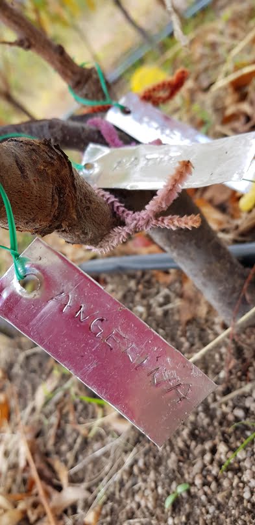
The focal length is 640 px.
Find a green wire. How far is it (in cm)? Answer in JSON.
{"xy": [104, 90], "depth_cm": 33.9}
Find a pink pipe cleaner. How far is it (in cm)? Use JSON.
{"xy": [148, 212], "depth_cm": 25.2}
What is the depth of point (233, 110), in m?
0.44
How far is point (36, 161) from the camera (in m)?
0.24
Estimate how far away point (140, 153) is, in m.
0.28
